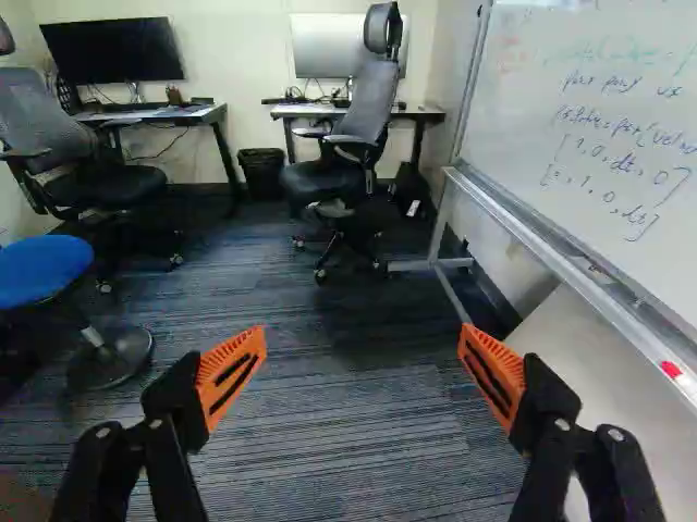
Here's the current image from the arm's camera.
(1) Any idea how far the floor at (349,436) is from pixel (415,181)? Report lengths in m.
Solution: 1.922
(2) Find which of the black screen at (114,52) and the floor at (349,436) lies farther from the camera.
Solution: black screen
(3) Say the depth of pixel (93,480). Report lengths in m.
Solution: 0.082
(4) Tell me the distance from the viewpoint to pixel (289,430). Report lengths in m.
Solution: 0.939
